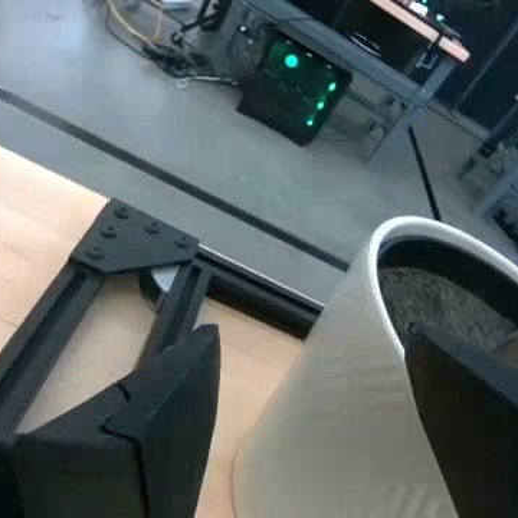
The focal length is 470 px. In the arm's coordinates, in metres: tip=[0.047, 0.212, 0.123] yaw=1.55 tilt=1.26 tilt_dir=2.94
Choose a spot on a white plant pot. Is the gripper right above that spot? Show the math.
White plant pot: at (383, 359)
Where the gripper would land: below the picture
Gap right in the picture ~ 0.031 m
Gap up in the picture ~ 0.015 m
Picture right, in the arm's axes = (cos(yaw), sin(yaw)) = (cos(1.55), sin(1.55)) = (0.021, 1.000)
Picture up, in the arm's axes = (-sin(yaw), cos(yaw)) = (-1.000, 0.021)
Move = gap right * picture right + gap up * picture up = 0.031 * (0.021, 1.000) + 0.015 * (-1.000, 0.021) = (-0.014, 0.031) m
Goal = tip + move = (0.047, 0.212) + (-0.014, 0.031) = (0.033, 0.243) m
Distance to move = sqrt((-0.014)**2 + 0.031**2) = 0.034 m
Lined up (within 0.02 m)? 0.034 >= 0.02, so no
